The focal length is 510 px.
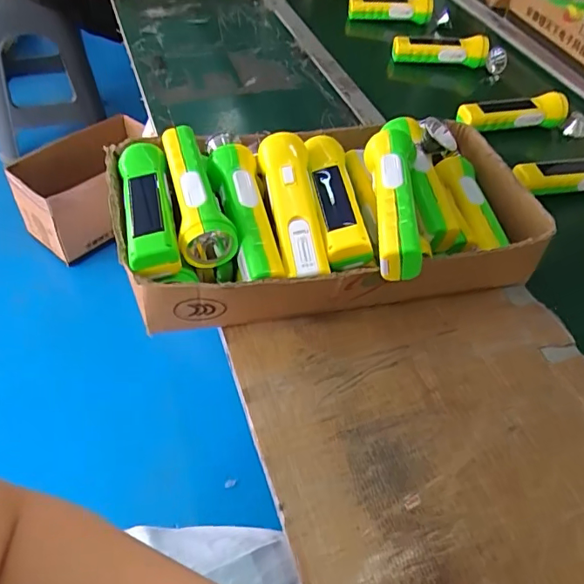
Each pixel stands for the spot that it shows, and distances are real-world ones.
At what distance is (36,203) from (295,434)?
1143 mm

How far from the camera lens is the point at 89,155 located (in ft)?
4.244

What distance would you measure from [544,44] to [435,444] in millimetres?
905

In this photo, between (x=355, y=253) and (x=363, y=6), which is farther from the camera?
(x=363, y=6)

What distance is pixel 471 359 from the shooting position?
1.600 feet

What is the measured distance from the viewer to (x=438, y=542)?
1.248ft

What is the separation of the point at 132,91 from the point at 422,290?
5.234ft

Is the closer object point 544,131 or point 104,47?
point 544,131

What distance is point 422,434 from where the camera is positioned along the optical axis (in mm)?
439

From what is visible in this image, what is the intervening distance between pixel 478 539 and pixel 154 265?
0.336 meters

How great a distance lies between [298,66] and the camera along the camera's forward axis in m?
0.872

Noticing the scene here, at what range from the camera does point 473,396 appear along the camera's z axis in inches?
18.28

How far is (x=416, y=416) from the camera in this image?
1.473ft

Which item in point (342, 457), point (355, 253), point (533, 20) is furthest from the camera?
point (533, 20)

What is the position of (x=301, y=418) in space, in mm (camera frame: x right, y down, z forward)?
(8, 110, 440)

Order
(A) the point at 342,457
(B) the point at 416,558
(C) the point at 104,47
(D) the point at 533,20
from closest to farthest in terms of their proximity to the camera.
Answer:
(B) the point at 416,558 → (A) the point at 342,457 → (D) the point at 533,20 → (C) the point at 104,47

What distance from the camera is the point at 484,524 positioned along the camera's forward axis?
15.42 inches

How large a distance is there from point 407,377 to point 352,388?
5.4cm

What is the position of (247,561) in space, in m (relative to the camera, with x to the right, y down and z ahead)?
(-0.036, 0.219, 0.412)

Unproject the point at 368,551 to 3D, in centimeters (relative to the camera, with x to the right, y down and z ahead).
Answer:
(5.6, 19.0, 37.2)

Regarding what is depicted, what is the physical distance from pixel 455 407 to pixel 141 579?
0.967ft

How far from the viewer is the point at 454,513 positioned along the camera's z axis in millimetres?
394
